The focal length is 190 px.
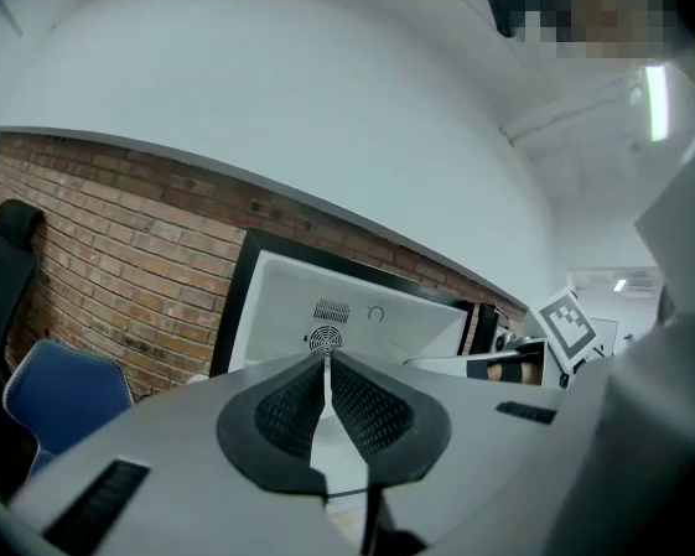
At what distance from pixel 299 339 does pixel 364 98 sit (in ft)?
2.725

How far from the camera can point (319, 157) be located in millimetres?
473

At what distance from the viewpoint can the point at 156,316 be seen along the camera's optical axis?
423 millimetres

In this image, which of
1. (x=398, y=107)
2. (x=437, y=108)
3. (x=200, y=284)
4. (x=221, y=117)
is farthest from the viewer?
(x=437, y=108)

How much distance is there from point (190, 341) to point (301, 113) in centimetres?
81.2

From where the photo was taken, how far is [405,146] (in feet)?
1.968

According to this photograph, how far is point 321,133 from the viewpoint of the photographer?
46.7 cm

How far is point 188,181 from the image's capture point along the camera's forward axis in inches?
17.18

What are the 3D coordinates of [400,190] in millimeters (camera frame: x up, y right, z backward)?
(300, 189, -598)

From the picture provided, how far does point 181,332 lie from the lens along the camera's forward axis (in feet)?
1.513

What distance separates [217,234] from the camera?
0.497m

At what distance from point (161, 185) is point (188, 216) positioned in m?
0.161

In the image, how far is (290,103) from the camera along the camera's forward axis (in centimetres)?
41.7

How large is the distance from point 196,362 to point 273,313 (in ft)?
1.328

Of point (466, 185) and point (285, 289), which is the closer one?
point (285, 289)

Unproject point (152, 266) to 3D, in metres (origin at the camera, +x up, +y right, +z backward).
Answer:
(0.022, -0.610, -0.411)

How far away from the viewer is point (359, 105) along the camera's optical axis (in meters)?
0.511

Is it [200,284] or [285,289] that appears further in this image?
[200,284]

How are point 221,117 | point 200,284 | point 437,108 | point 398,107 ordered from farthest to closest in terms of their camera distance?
point 437,108 → point 398,107 → point 200,284 → point 221,117

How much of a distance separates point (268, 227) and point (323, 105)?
0.449m

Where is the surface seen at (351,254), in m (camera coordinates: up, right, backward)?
(0.088, 0.015, -0.695)

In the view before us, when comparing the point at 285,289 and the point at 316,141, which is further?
the point at 316,141

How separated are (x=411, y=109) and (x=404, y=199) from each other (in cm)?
45.2
